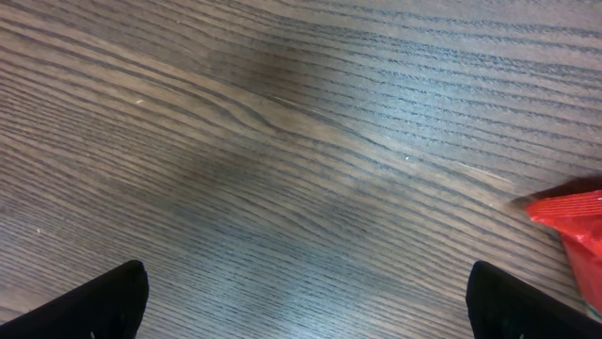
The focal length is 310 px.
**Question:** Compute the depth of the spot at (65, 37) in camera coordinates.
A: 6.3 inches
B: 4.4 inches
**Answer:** A

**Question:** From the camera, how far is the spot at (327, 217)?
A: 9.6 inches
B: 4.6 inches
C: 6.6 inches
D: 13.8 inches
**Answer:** C

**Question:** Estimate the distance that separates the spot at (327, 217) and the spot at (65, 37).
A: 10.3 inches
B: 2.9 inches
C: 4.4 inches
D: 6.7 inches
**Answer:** D

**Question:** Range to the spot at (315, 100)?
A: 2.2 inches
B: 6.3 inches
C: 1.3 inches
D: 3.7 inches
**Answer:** B

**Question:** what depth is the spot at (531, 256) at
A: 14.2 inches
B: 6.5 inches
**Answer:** B

